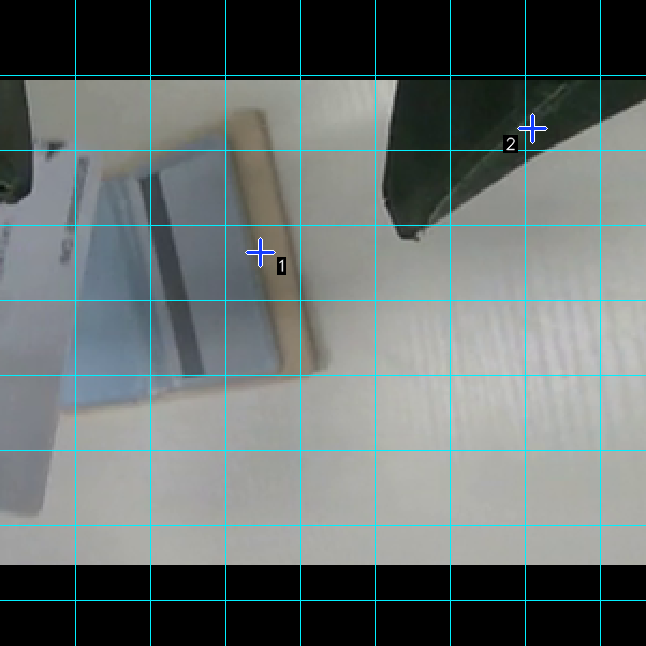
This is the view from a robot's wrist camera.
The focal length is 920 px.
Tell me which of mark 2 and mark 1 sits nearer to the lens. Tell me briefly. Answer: mark 2
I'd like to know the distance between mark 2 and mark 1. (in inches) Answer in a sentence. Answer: The distance is about 9.6 inches.
